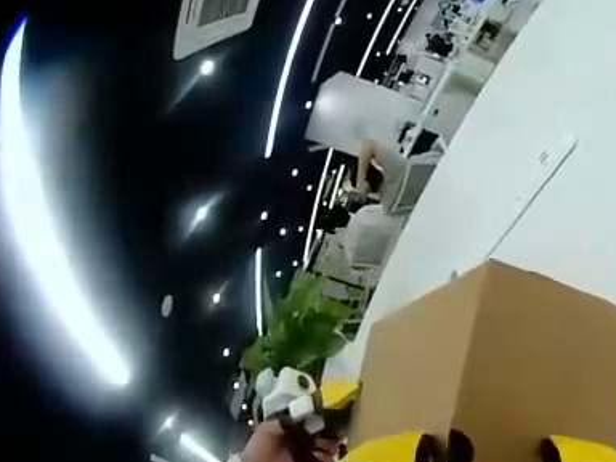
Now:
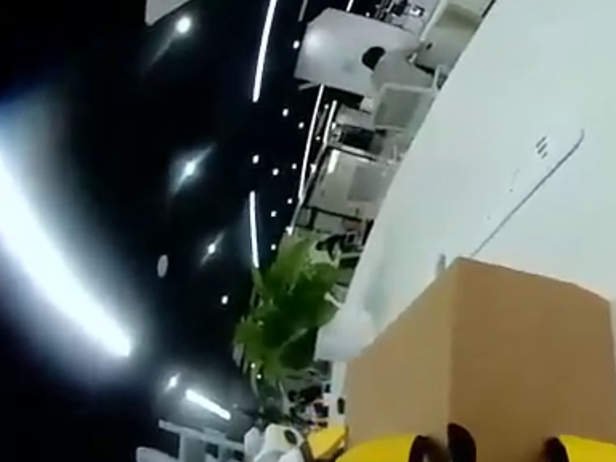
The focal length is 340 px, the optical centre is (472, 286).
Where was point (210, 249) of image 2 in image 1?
[216, 297]
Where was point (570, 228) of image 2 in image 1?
[569, 210]
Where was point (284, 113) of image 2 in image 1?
[294, 173]
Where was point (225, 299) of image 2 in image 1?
[226, 351]
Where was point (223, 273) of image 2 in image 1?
[226, 325]
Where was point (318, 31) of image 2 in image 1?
[330, 93]
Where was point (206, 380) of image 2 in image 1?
[202, 427]
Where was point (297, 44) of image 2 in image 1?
[309, 104]
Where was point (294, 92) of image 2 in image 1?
[304, 153]
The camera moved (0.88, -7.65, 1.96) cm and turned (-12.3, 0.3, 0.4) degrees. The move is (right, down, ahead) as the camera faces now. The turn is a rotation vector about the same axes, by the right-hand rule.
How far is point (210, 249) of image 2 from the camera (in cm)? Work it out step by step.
In image 1: (216, 297)
Lens distortion: too large to triangulate
Estimated depth ≈ 354.5 cm
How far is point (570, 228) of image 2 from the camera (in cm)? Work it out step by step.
In image 1: (569, 210)
Lens distortion: small
Without the rotation = (569, 210) rotated by (12.3, -0.3, -0.4) degrees = (574, 128)
Disparity in y = 128 - 228 = -100 px
Pixels from centre = 128 - 286 = -158 px
Depth = (focal length × move down - pixels from centre × move ahead) / disparity = (340 × (-7.65) - (-158) × 1.96) / (-100) = (-2601 - (-309.68)) / (-100) = -2291.32 / (-100) = 22.9 cm
